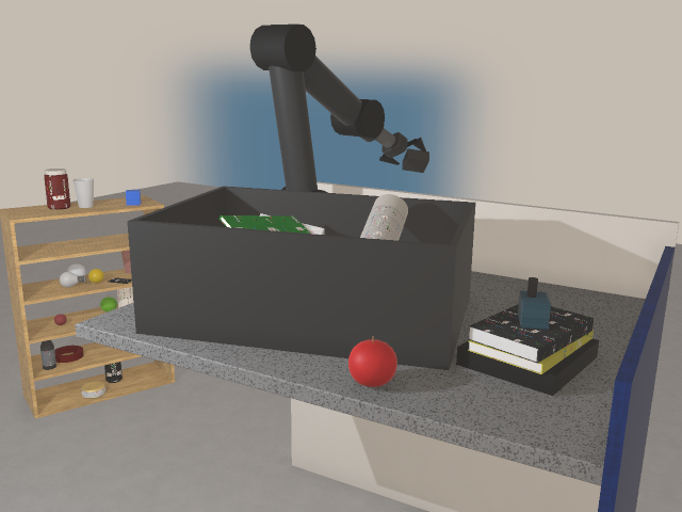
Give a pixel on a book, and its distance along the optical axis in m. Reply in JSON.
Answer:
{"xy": [530, 340], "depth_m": 1.069}

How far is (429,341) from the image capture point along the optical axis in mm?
1135

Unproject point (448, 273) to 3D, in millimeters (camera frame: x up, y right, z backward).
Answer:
(-29, 177, -1095)

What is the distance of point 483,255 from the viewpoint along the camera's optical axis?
168.3cm

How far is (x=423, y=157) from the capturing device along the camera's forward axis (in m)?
2.055

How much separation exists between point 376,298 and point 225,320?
0.292 metres

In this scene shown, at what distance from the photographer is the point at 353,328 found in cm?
116.7

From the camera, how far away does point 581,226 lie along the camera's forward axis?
1.543m

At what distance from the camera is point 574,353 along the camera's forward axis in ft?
3.688

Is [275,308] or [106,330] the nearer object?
[275,308]

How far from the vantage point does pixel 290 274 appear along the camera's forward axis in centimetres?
117.4

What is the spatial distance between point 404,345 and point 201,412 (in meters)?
1.569

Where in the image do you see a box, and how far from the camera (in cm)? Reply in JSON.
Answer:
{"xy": [416, 160], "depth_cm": 205.6}

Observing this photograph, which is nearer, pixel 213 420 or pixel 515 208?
pixel 515 208

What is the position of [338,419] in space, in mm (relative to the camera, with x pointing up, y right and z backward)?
(-501, -8, -2042)

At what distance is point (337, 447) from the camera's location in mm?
2070

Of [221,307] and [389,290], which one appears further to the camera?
[221,307]

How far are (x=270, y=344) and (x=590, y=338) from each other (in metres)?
0.582

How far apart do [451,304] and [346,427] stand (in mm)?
1038
